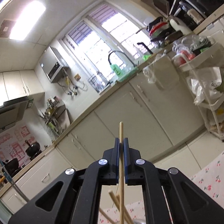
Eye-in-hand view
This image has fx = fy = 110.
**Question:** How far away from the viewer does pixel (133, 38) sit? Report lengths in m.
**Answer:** 1.269m

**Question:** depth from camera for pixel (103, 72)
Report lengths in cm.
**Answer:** 148.8cm

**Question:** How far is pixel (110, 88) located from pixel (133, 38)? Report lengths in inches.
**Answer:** 41.3in

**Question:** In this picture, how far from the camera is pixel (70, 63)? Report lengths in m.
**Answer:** 1.467m

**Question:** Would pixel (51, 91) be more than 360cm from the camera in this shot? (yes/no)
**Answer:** no

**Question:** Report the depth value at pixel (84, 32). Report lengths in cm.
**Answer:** 143.8cm

